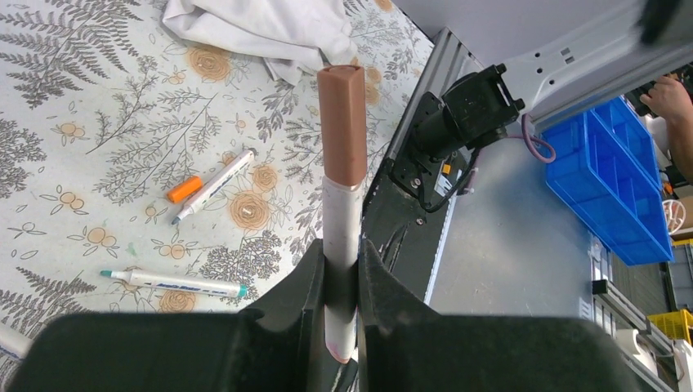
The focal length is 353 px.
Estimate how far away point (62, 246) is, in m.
0.263
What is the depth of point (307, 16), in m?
0.443
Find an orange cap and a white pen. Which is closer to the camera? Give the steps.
Orange cap: pixel (184, 189), depth ≈ 31.6 cm
White pen: pixel (340, 216), depth ≈ 10.4 cm
Compare the depths: 10.4 < 31.6
Answer: white pen
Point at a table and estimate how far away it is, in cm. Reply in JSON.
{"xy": [82, 98], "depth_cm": 30.3}
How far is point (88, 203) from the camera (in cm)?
28.1
